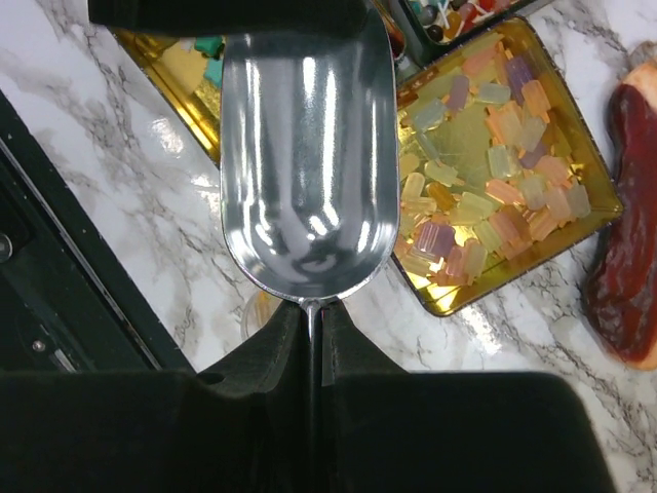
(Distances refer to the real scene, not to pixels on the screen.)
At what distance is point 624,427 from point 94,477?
477 mm

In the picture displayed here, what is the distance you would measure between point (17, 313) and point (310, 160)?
1.301 ft

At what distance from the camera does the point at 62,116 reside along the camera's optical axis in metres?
0.36

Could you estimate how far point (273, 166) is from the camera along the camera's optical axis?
0.422 ft

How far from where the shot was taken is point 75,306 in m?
0.38

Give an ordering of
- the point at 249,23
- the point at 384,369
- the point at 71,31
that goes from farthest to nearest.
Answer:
the point at 71,31
the point at 249,23
the point at 384,369

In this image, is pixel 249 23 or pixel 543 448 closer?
pixel 543 448

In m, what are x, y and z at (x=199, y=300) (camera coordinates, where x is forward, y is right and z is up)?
(0.376, -0.123, -0.048)

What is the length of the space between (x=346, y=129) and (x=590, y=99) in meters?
0.31

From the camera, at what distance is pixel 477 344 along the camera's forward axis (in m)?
0.37

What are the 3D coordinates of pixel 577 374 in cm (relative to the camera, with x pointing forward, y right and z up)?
(36.9, 22.8, -11.6)

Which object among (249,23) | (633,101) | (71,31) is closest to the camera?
(249,23)

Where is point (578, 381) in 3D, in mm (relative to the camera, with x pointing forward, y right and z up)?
(370, 230, -123)

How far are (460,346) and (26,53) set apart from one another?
1.545ft

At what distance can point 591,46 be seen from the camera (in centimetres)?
33.4

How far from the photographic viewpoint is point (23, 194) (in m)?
0.37

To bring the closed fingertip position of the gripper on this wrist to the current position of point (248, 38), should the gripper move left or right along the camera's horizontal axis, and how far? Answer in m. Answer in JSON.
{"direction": "left", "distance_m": 0.020}

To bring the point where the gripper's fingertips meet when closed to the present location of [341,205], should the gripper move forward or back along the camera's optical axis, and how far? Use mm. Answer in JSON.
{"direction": "back", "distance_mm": 19}

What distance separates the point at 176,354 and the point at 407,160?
0.28m

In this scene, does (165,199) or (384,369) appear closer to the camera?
(384,369)

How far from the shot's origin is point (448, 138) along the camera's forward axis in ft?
1.12

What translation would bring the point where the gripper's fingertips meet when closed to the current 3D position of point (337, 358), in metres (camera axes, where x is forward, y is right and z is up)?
(-0.064, 0.007, -0.003)

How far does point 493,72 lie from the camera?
32.9cm

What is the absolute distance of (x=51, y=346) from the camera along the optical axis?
0.38 metres

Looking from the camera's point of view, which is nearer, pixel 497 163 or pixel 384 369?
pixel 384 369

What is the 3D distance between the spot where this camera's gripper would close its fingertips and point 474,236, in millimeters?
239

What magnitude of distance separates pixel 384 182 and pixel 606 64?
12.77 inches
